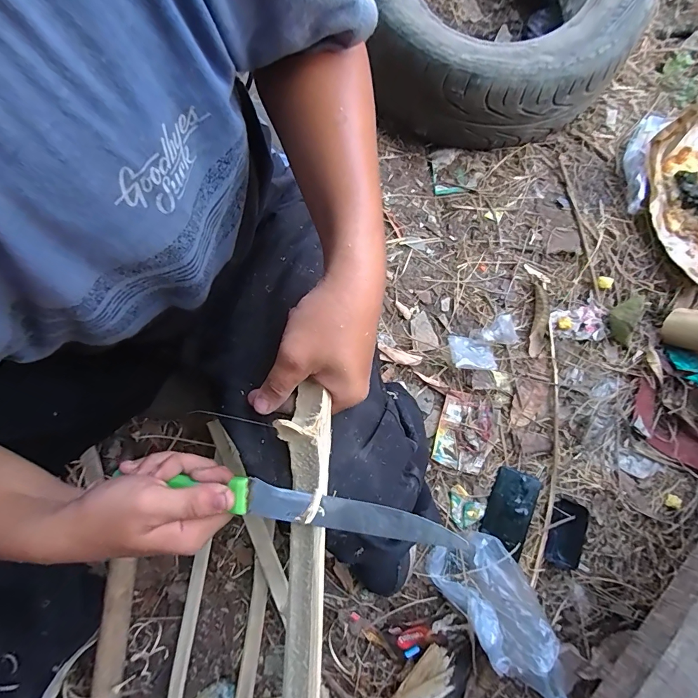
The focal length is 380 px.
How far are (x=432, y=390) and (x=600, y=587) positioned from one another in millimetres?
443

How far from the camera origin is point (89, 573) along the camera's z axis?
0.655 m

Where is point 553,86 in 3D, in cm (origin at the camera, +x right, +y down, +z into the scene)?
(36.7, -47.1, 68.6)

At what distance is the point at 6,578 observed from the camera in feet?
1.713

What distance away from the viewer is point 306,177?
11.04 inches

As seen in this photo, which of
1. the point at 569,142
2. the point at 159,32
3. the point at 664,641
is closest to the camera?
the point at 159,32

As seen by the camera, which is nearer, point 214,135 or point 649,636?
point 214,135

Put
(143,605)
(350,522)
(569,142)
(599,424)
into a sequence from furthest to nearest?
1. (569,142)
2. (599,424)
3. (143,605)
4. (350,522)

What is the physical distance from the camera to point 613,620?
0.664 meters

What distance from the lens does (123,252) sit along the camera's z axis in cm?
23.8

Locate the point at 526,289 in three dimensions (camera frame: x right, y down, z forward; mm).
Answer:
(366, -124, 789)

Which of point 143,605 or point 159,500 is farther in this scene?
point 143,605

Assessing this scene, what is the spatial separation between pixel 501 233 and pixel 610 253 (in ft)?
0.749

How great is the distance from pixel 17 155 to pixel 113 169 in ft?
0.122

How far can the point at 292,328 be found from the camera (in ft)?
0.803

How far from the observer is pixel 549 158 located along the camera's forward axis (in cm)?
83.2

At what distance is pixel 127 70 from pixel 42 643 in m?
0.766

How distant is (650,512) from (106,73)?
927 mm

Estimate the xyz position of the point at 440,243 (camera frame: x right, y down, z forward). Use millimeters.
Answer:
(190, -219, 794)

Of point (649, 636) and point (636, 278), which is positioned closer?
point (649, 636)

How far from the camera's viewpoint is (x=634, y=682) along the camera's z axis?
0.491 metres

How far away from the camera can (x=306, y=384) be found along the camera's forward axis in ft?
0.890

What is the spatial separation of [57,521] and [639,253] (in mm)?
1001
